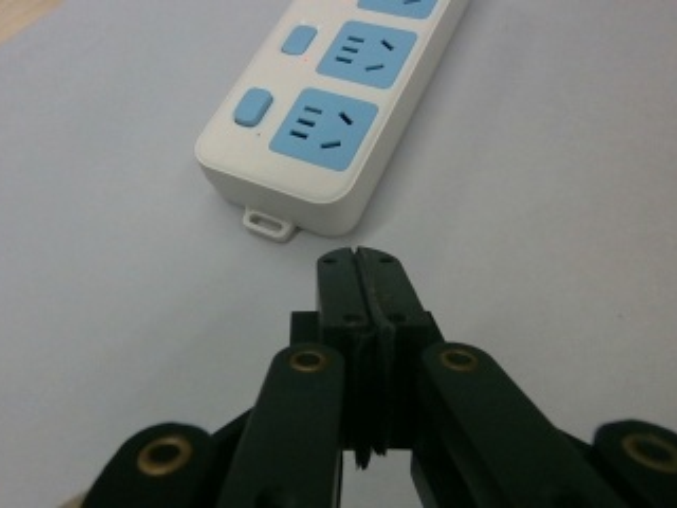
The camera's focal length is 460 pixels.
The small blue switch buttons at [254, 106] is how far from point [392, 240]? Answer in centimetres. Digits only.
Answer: 7.9
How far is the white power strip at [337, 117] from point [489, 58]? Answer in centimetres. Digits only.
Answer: 9.6
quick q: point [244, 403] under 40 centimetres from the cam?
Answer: yes
